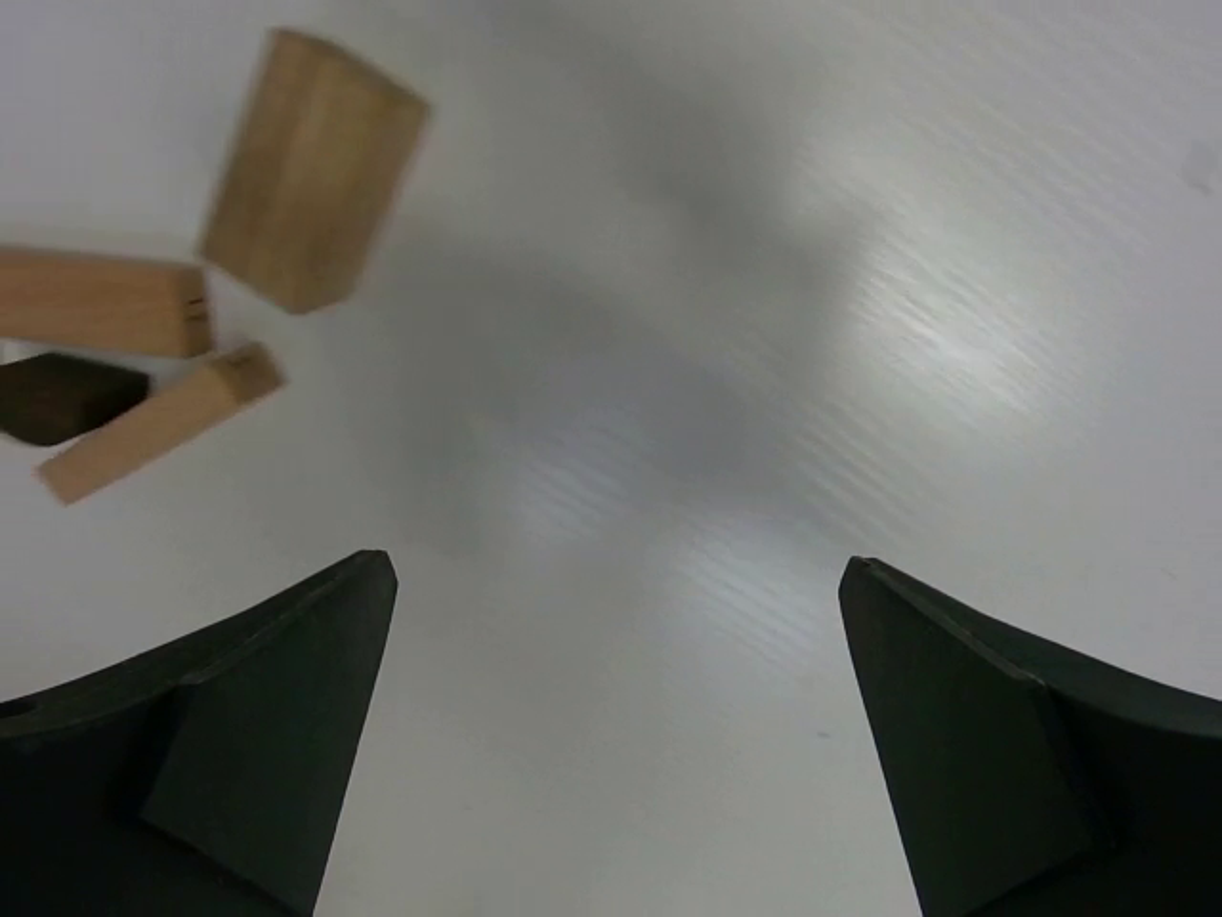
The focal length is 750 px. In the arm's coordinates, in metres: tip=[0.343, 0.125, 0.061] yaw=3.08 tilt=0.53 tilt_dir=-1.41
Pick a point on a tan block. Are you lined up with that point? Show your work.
Tan block: at (329, 134)
Where the gripper would land: (646, 455)
Offset right in the picture ≈ -0.071 m
Offset up in the picture ≈ 0.086 m
Picture right, in the arm's axes = (cos(yaw), sin(yaw)) = (cos(3.08), sin(3.08)) = (-0.998, 0.062)
Picture up, in the arm's axes = (-sin(yaw), cos(yaw)) = (-0.062, -0.998)
Move = offset right × picture right + offset up × picture up = -0.071 × (-0.998, 0.062) + 0.086 × (-0.062, -0.998) = (0.066, -0.090) m
New position = tip + move = (0.343, 0.125) + (0.066, -0.090) = (0.409, 0.035) m
Length of the move = √(0.066² + (-0.090)²) = 0.112 m
Lined up (within 0.02 m)? 0.112 ≥ 0.02, so no
